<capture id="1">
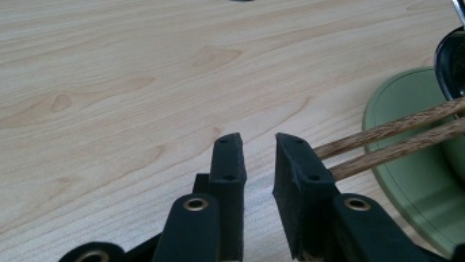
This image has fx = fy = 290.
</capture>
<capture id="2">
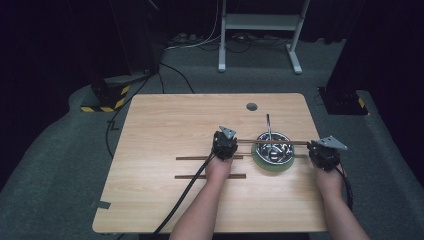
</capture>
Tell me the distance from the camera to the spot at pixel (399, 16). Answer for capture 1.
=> ~26.5 cm
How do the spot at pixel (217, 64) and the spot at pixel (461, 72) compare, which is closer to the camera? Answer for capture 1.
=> The spot at pixel (461, 72)
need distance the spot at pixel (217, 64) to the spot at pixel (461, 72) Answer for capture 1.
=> ~14.1 cm
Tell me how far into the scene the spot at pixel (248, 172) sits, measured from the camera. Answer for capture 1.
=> ~15.4 cm
